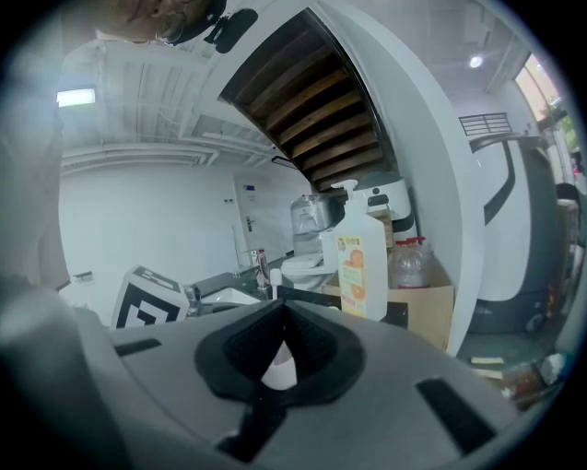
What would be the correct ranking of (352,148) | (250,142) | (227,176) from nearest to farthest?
1. (352,148)
2. (250,142)
3. (227,176)

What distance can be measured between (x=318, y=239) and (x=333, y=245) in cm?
50.8

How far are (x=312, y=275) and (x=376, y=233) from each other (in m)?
0.99

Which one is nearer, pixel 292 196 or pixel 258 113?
pixel 258 113

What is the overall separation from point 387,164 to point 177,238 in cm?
344.9

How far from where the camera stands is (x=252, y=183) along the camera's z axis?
9.626 ft

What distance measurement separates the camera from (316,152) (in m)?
1.89

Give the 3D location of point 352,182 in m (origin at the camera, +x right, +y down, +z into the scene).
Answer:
(0.116, -0.102, 0.253)

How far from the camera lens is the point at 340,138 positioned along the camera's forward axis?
1.61 metres

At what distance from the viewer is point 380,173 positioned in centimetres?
98.2

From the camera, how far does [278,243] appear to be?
3.29 meters

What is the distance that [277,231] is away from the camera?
10.868 feet

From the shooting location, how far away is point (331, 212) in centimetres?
152.9

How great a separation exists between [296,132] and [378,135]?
3.434 feet

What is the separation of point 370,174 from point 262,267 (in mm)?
1107

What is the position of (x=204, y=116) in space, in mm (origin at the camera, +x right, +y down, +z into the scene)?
(-1229, -1634, 1367)

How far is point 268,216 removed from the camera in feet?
10.38

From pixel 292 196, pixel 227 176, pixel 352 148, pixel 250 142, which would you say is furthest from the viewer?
pixel 292 196

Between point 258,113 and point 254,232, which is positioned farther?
point 254,232

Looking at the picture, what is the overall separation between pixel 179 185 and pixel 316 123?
91.04 inches

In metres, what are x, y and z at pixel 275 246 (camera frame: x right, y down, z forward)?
(-0.411, 0.271, 3.239)

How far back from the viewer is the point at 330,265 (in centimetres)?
106.5

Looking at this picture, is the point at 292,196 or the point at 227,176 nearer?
the point at 227,176
